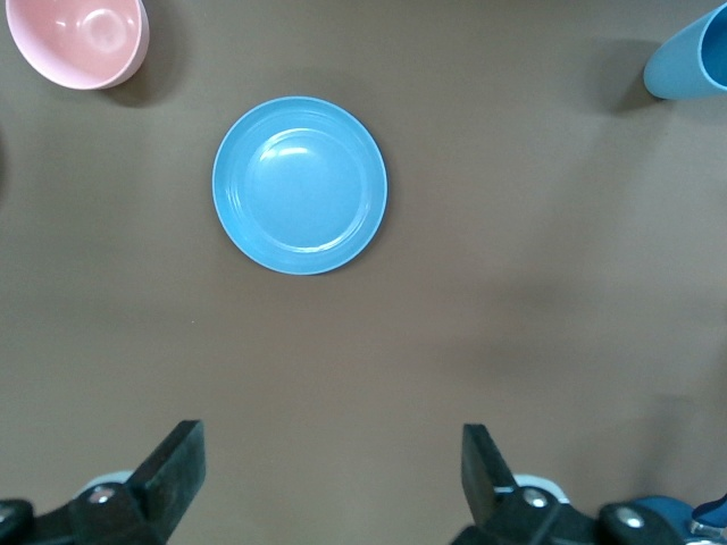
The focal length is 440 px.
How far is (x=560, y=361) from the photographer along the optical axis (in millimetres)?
558

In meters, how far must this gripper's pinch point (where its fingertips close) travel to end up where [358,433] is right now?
0.449

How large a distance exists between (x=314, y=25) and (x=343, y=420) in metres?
0.481

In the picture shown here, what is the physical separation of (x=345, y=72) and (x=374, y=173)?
117mm

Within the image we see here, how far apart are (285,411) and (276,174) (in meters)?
0.307

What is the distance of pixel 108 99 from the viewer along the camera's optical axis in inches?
19.88

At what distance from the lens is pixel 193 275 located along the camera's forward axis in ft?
1.792

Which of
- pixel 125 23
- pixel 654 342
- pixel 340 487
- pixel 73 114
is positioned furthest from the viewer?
pixel 340 487

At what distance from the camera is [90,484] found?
61.1 cm

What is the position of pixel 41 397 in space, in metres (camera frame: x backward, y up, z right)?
(-0.587, -0.167, -0.438)

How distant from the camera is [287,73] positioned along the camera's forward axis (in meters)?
0.495

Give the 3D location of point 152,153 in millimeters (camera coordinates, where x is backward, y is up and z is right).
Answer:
(-517, 143, -253)

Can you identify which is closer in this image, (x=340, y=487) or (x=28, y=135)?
(x=28, y=135)

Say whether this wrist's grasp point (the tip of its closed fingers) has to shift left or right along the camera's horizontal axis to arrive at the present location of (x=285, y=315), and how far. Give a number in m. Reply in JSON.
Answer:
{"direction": "left", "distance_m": 0.091}

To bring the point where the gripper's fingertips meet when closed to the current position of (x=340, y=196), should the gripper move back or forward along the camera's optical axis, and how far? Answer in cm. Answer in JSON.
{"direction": "forward", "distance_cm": 35.3}

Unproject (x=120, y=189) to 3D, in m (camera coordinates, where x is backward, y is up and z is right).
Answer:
(-0.526, 0.103, -0.296)

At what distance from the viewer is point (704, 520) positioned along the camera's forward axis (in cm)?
52.0

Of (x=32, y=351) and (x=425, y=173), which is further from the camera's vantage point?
(x=32, y=351)

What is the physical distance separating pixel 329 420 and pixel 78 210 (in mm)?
411

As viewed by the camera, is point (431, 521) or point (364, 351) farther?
point (431, 521)

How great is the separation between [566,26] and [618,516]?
52.8 cm

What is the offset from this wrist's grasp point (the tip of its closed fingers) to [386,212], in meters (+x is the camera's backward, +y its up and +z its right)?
(-0.361, 0.133, 0.035)

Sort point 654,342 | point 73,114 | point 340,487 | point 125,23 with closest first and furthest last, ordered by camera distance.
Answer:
point 125,23 < point 73,114 < point 654,342 < point 340,487

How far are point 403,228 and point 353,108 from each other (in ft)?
0.492

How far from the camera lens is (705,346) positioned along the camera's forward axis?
1.803 feet

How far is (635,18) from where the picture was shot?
0.475 meters

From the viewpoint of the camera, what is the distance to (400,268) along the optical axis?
538 mm
